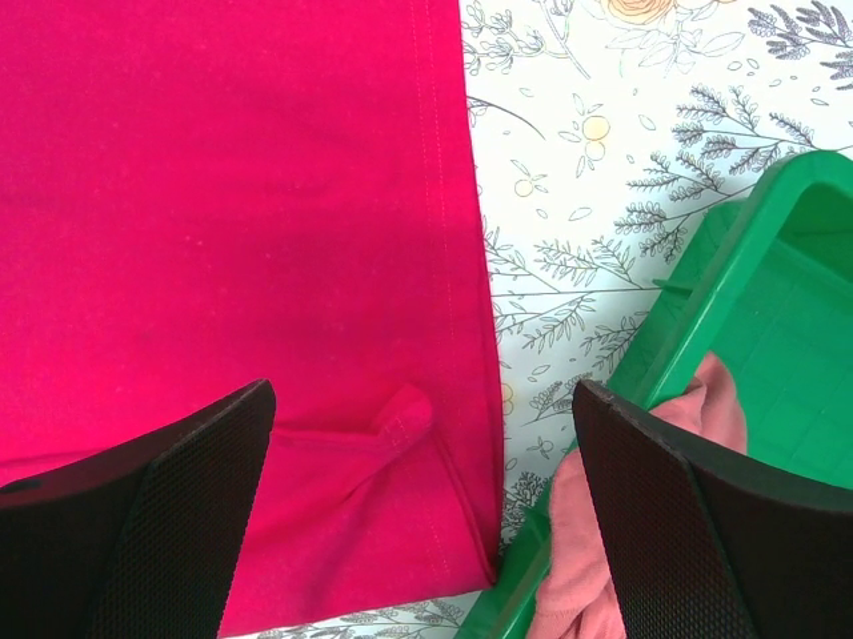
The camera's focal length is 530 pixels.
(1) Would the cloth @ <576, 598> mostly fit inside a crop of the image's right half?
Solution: yes
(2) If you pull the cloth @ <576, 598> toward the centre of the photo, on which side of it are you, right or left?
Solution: left
